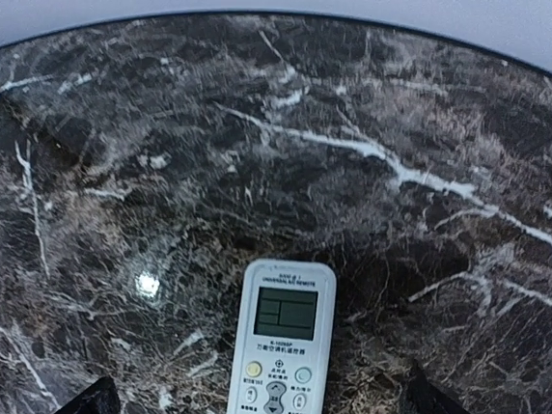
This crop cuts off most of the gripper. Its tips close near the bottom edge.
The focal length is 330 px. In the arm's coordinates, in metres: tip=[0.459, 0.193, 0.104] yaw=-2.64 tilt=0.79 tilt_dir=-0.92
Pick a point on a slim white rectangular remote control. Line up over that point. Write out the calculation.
Slim white rectangular remote control: at (283, 340)
Going straight down, the gripper lands at: (280, 377)
Error right in the picture ~ 0.002 m
Error up in the picture ~ 0.020 m
Picture right, in the arm's axes = (cos(yaw), sin(yaw)) = (cos(-2.64), sin(-2.64)) = (-0.877, -0.481)
Picture up, in the arm's axes = (-sin(yaw), cos(yaw)) = (0.481, -0.877)
Move = error right * picture right + error up * picture up = 0.002 * (-0.877, -0.481) + 0.020 * (0.481, -0.877) = (0.008, -0.019) m
Goal = tip + move = (0.459, 0.193) + (0.008, -0.019) = (0.467, 0.174) m
Length of the move = sqrt(0.008**2 + (-0.019)**2) = 0.021 m
Lined up before the move (within 0.02 m)? 0.021 >= 0.02, so no
